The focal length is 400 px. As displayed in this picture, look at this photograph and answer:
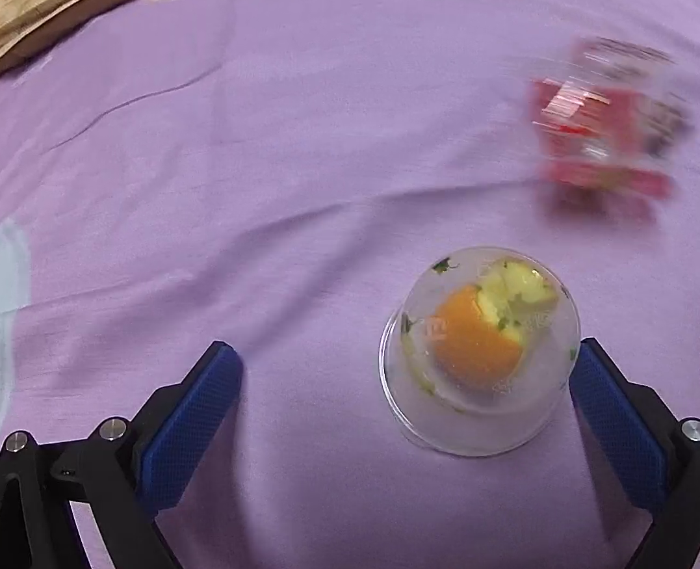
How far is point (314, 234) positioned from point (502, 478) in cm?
9.6

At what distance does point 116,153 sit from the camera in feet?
0.585

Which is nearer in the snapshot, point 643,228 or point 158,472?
point 158,472

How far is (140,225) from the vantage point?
0.498 ft

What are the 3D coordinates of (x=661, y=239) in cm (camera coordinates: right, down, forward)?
(11.9, -1.4, 11.9)

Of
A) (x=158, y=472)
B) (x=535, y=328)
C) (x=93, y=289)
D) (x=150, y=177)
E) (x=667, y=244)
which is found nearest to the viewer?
(x=158, y=472)

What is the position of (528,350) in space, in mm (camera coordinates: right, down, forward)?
(42, 17, 89)

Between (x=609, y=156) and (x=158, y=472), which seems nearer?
(x=158, y=472)

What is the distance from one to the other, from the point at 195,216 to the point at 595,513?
171 millimetres

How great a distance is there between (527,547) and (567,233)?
10.6cm

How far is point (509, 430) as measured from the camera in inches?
3.80

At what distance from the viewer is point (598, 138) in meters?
0.101

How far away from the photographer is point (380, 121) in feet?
0.529

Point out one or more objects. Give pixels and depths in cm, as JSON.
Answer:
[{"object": "desk", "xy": [287, 127], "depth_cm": 16.7}]

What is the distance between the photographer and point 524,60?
0.174 meters

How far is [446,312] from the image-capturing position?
0.092 metres

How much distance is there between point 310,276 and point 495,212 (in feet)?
0.223

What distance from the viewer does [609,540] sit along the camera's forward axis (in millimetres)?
80
